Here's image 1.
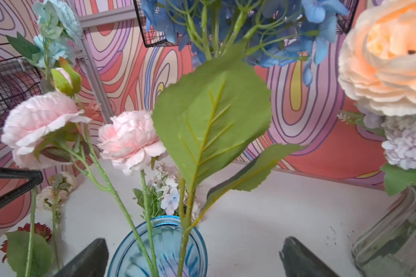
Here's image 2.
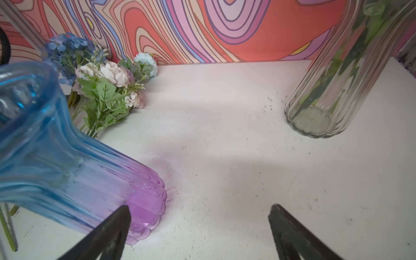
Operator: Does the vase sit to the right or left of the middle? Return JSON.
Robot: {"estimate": "right"}
